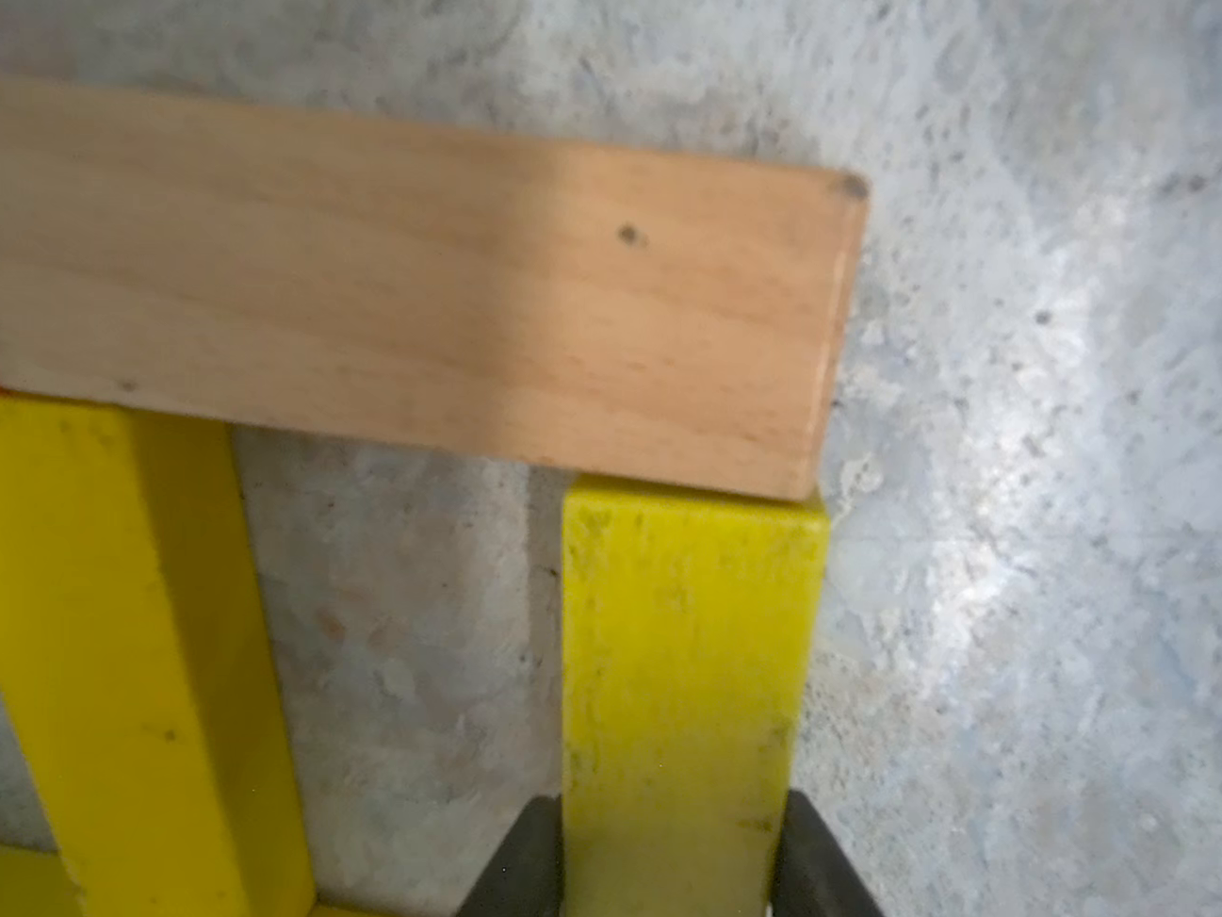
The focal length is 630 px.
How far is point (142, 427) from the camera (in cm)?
7.1
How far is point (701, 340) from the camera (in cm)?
6.2
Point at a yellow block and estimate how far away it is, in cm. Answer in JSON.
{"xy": [693, 575], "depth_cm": 6.9}
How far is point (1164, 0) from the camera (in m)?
0.06
